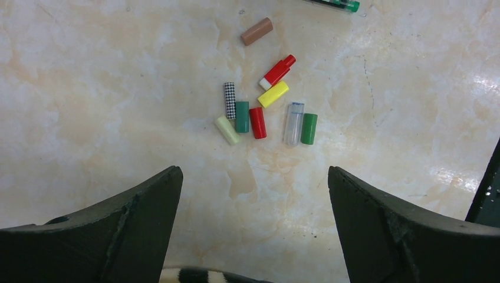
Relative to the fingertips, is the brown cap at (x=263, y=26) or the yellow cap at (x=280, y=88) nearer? The yellow cap.
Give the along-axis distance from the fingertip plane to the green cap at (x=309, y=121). 9.4 centimetres.
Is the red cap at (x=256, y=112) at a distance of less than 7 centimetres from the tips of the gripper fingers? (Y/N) N.
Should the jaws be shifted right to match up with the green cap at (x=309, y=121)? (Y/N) Y.
